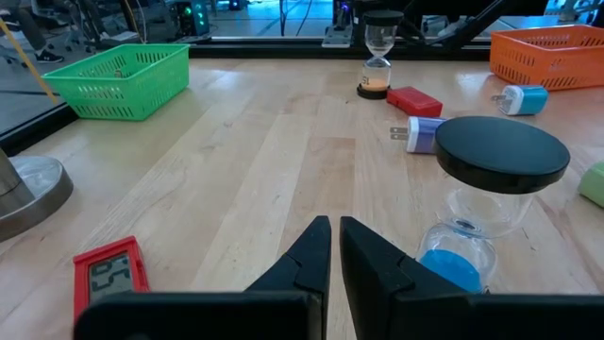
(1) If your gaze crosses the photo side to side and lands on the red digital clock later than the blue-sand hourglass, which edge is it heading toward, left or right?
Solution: left
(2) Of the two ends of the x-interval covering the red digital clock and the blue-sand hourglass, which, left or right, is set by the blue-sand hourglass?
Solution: right
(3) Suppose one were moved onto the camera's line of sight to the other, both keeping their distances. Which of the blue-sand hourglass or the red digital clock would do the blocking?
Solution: the blue-sand hourglass
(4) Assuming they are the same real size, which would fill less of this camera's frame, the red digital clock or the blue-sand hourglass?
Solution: the red digital clock
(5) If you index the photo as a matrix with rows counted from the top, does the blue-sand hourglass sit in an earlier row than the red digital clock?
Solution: yes
